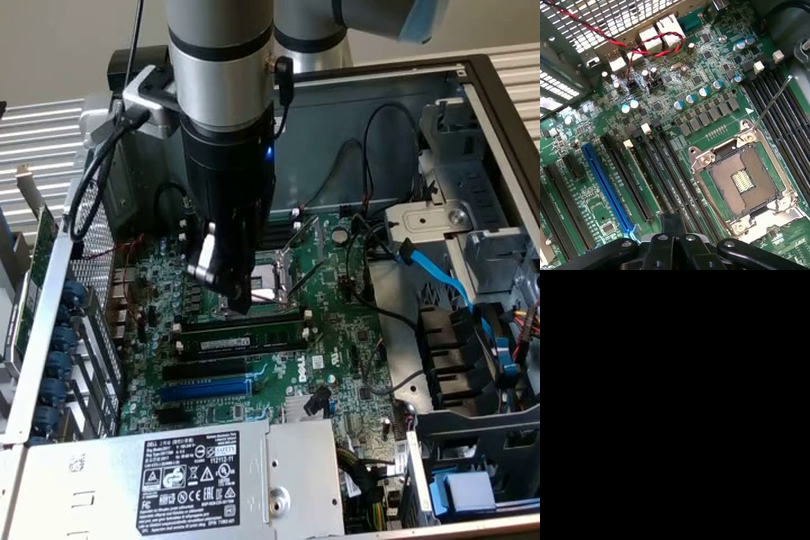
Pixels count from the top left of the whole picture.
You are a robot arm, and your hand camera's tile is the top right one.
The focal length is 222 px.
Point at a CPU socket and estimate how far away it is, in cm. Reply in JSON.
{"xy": [745, 181], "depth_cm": 21.0}
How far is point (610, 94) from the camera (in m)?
0.216
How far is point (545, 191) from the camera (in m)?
0.213
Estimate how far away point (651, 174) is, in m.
0.212
